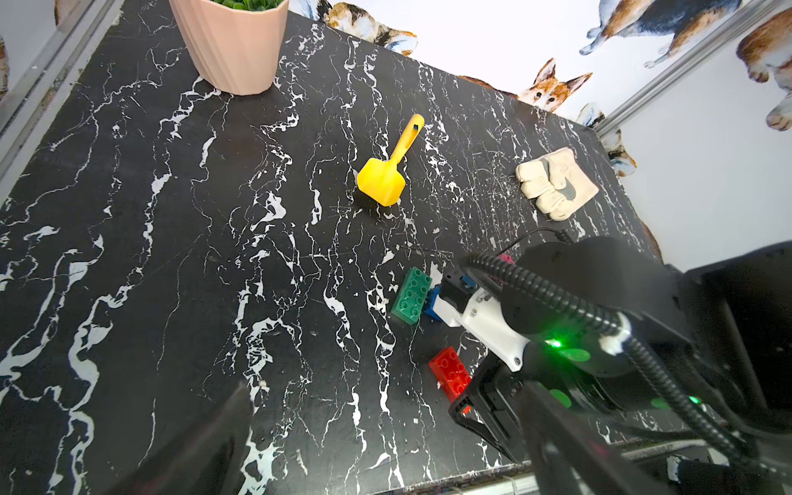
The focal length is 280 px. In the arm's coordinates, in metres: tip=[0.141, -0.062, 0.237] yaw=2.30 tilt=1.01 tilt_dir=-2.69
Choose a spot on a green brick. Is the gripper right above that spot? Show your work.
Green brick: at (411, 295)
Going straight down, the gripper lands at: (299, 398)
Error right in the image: about 0.119 m
Error up in the image: about 0.107 m
Image right, in the arm's axes = (cos(yaw), sin(yaw)) = (cos(2.30), sin(2.30)) = (-0.666, 0.746)
Image up, in the arm's axes = (-sin(yaw), cos(yaw)) = (-0.746, -0.666)
Move = error right * image right + error up * image up = 0.119 * (-0.666, 0.746) + 0.107 * (-0.746, -0.666) = (-0.159, 0.018) m
Target = tip + move = (0.141, -0.062) + (-0.159, 0.018) = (-0.018, -0.044) m
Distance to move = sqrt((-0.159)^2 + 0.018^2) = 0.160 m
Lined up (within 0.02 m)? 0.160 >= 0.02, so no
